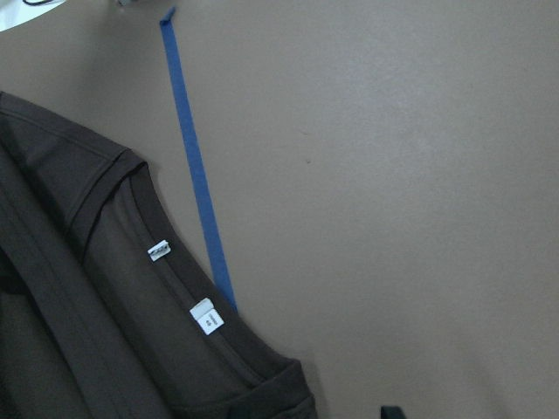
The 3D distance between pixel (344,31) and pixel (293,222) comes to 149 millimeters.
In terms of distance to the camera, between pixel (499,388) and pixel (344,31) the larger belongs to pixel (344,31).
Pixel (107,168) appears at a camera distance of 289 millimeters.
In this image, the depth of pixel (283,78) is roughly 291 millimeters.
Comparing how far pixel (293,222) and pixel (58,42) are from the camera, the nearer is pixel (293,222).
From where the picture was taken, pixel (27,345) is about 258 millimeters away.
